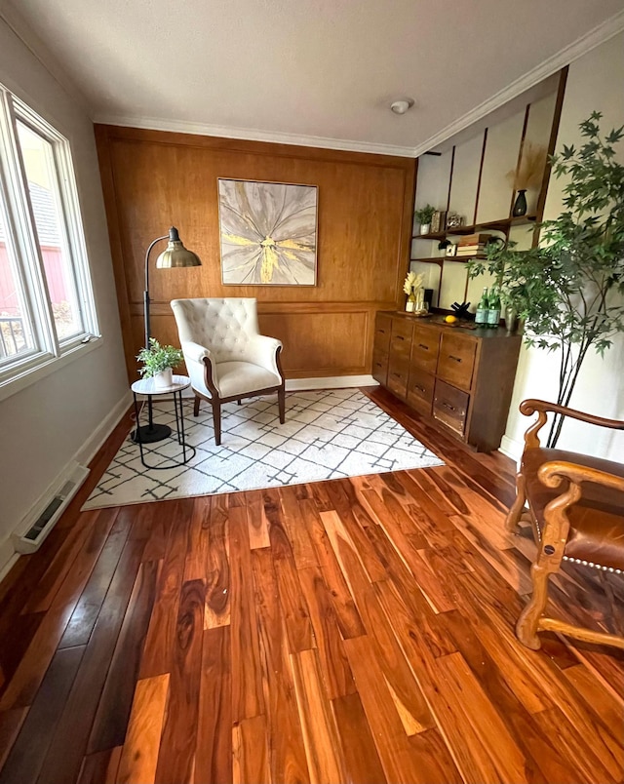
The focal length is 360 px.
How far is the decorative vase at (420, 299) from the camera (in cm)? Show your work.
Edges: (419, 286), (419, 313)
True span ~ 27.5 cm
Span in pixels = 313 - 286 = 27 px
Distance from the camera = focal length * true span / span in pixels = 360 * 27.5 / 27 = 366.7 cm
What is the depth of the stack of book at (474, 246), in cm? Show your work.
Edges: (455, 255), (493, 237)
True span ~ 35.4 cm
Span in pixels = sqrt((493 - 455)**2 + (255 - 237)**2) = 42 px
Distance from the camera = focal length * true span / span in pixels = 360 * 35.4 / 42 = 303.4 cm
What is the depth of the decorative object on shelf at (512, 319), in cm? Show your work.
Edges: (510, 307), (512, 333)
True span ~ 19.4 cm
Span in pixels = sqrt((512 - 510)**2 + (333 - 307)**2) = 26 px
Distance from the camera = focal length * true span / span in pixels = 360 * 19.4 / 26 = 268.6 cm
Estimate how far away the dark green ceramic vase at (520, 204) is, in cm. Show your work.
Edges: (522, 188), (518, 217)
True span ~ 20.3 cm
Span in pixels = sqrt((522 - 518)**2 + (217 - 188)**2) = 29 px
Distance from the camera = focal length * true span / span in pixels = 360 * 20.3 / 29 = 252.0 cm
